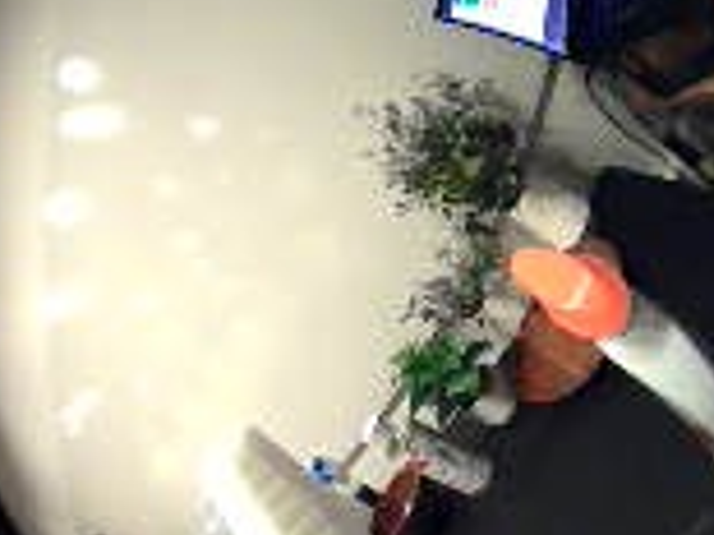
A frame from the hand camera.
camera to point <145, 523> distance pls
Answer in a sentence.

Along the camera's viewing axis, point <145, 523> is 140.6 cm out.

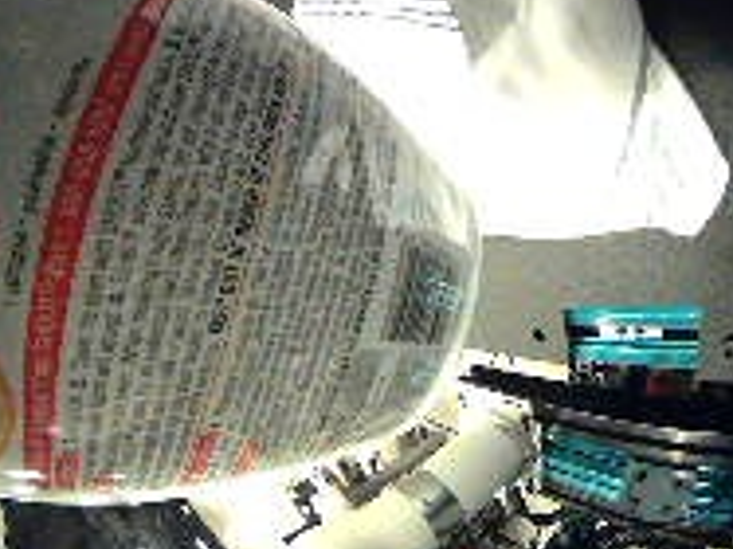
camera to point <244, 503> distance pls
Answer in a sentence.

Along the camera's viewing axis, point <244, 503> is 470.9 cm out.

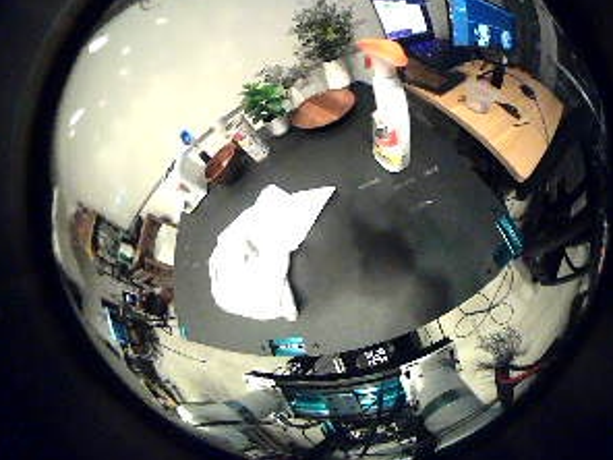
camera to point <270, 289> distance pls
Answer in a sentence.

Along the camera's viewing axis, point <270, 289> is 33.3 cm out.

